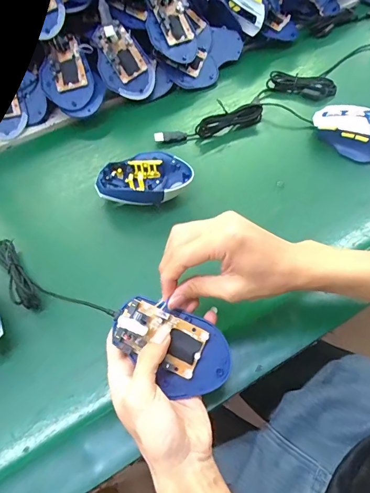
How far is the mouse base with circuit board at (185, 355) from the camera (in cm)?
32.9
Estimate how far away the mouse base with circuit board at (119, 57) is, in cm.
53.2
